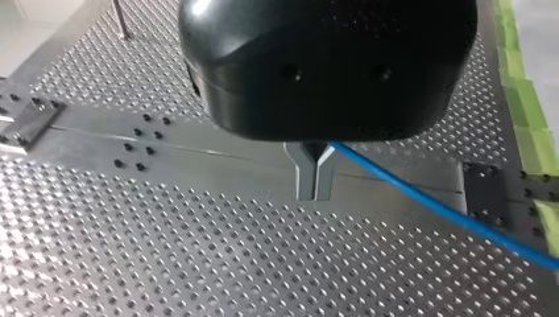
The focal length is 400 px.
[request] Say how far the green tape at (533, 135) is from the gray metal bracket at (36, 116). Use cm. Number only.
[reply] 71.9
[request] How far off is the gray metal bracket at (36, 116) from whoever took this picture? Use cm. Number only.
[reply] 57.7
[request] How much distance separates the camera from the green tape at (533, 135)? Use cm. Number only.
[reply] 58.4
